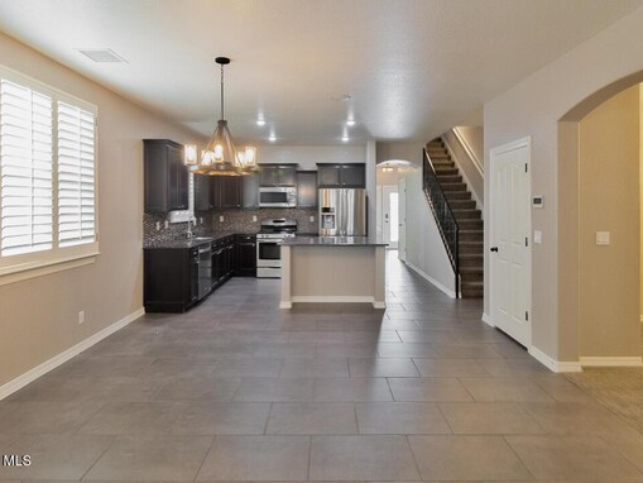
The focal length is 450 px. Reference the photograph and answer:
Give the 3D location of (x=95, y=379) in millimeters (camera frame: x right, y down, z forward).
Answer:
(-1892, 1163, 3960)

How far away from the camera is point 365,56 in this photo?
13.2 feet

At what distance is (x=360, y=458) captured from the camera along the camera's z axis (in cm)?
260

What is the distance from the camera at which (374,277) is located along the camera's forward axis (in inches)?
266

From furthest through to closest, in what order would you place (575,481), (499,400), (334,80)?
(334,80) > (499,400) > (575,481)

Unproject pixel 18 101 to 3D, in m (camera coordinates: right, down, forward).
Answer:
(-2.43, -1.12, 3.84)

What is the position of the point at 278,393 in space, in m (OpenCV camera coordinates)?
(-0.33, 1.18, 3.55)

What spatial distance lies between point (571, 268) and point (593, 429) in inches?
58.5

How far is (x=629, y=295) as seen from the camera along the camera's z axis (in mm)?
3992

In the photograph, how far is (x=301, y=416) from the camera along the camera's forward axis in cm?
314

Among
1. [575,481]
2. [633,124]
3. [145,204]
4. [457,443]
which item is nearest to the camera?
[575,481]

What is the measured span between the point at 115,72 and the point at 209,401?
3340 mm

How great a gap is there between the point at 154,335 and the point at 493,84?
468 cm

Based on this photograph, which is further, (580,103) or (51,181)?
(51,181)

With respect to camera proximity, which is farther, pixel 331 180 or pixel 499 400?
pixel 331 180

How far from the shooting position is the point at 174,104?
597cm

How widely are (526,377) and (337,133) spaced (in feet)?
18.0

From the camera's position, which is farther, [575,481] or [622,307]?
[622,307]

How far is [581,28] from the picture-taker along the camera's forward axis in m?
3.28

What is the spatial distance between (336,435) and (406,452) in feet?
1.51

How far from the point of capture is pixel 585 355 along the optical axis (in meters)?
4.04

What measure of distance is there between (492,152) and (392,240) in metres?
10.5

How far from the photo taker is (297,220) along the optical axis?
10079mm
